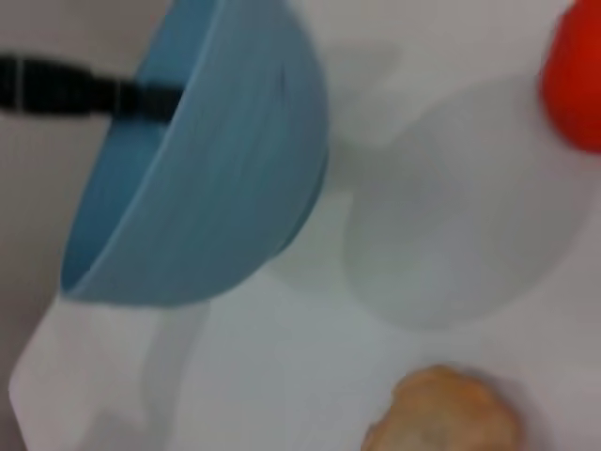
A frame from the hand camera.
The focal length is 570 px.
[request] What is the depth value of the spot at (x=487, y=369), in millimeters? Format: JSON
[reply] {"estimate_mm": 270}
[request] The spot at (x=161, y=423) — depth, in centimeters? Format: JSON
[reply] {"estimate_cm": 42.1}
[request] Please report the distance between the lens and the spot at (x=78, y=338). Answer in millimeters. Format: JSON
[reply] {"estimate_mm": 580}
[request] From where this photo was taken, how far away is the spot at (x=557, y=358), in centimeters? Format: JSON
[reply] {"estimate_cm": 25.1}
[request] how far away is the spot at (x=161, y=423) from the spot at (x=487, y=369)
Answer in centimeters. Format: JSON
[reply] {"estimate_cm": 25.7}
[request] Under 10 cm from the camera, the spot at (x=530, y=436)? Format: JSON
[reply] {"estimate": false}
